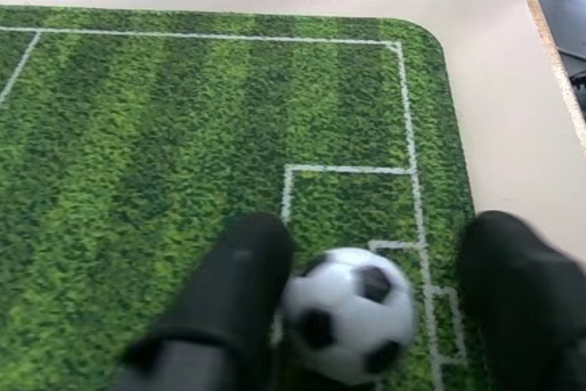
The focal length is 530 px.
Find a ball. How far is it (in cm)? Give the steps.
Position in the image: (350, 313)
Endpoints: (298, 357), (403, 274)
Size in pixels = √((403 − 298)² + (357 − 274)²) = 134 px
Actual size ≈ 2.4 cm
Depth = focal length × actual size ÷ size in pixels = 530 × 2.4 ÷ 134 = 9.5 cm
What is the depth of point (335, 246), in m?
0.111
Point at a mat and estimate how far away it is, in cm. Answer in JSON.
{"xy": [113, 156], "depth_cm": 12.9}
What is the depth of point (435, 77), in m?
0.147
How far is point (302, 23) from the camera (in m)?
0.163
